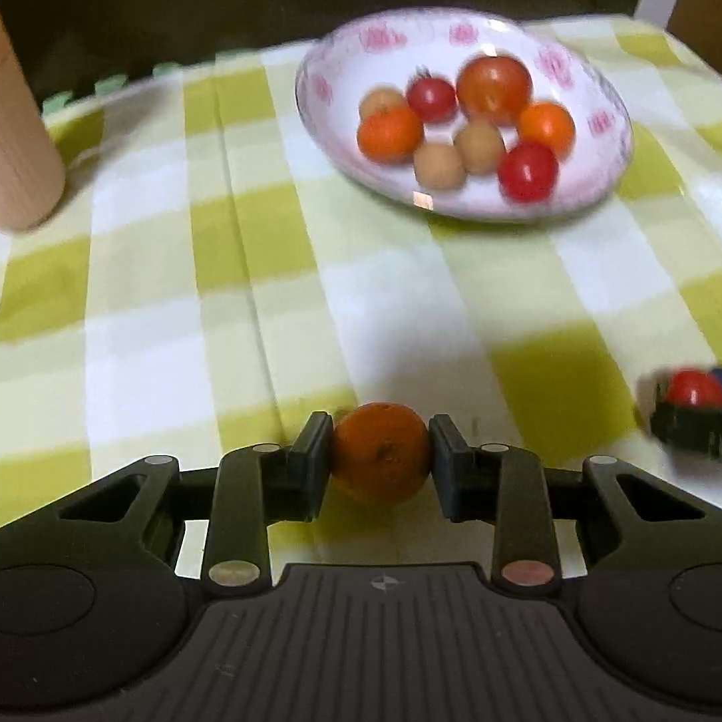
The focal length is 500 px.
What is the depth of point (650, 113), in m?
0.294
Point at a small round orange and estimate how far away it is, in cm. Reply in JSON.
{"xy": [545, 124], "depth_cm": 23.4}
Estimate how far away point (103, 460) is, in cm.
17.0
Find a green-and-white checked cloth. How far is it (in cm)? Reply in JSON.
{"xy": [213, 289], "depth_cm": 21.4}
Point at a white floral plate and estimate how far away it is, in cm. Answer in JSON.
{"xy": [376, 49], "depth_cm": 28.4}
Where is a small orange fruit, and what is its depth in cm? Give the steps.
Pixel: (379, 448)
Edge pixels: (380, 402), (380, 504)
Size in the image = 504 - 402 = 102 px
True size ≈ 3.1 cm
Depth = focal length * true size / size in the image = 500 * 3.1 / 102 = 15.2 cm
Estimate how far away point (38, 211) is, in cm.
22.1
